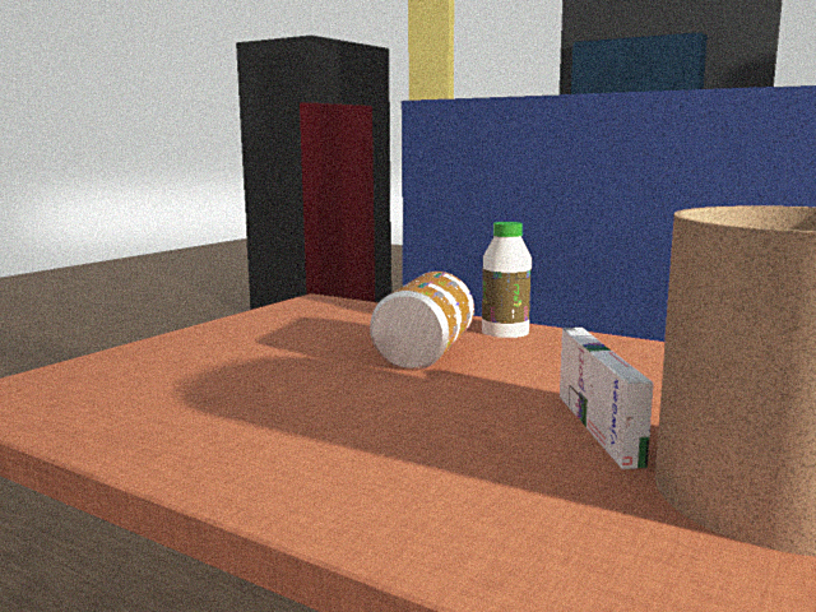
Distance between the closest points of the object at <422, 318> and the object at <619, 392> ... 0.107 metres
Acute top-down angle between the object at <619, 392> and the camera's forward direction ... 5 deg
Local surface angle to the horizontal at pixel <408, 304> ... 89 deg
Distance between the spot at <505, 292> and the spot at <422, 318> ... 0.150 metres
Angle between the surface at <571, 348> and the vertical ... 0 deg
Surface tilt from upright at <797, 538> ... 0 deg
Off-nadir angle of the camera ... 77 deg
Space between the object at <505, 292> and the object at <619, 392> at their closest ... 0.187 metres
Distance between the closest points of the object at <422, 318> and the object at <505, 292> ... 0.037 metres
